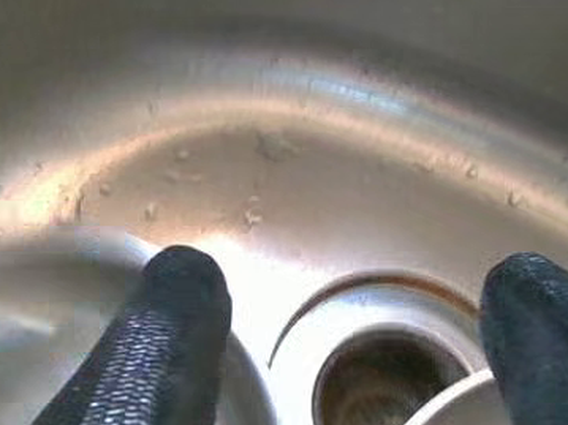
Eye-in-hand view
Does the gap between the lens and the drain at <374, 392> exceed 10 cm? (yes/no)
Yes.

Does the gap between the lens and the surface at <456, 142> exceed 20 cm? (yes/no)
Yes.

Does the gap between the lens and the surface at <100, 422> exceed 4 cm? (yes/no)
Yes.

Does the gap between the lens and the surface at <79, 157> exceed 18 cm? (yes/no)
Yes.

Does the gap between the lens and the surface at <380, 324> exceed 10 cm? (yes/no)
Yes.

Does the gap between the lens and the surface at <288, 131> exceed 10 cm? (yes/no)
Yes.

